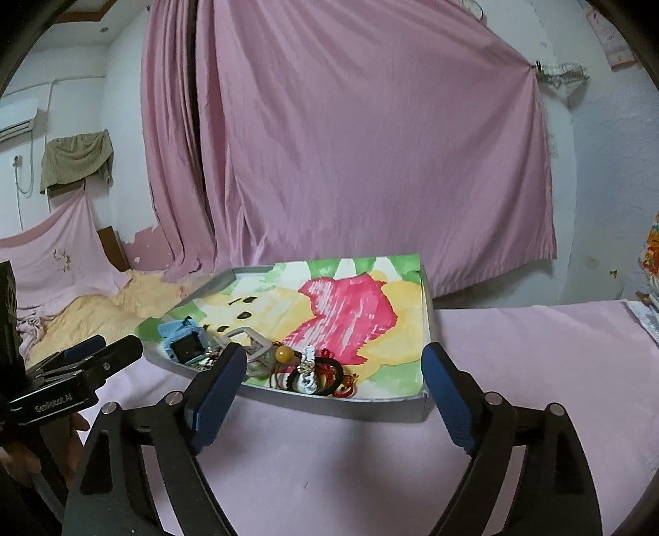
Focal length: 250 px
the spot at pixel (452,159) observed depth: 81 centimetres
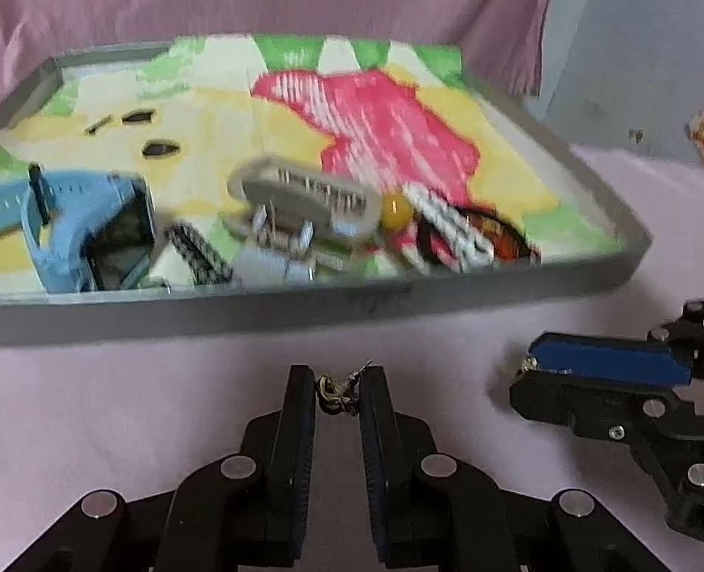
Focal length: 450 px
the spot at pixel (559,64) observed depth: 121 centimetres
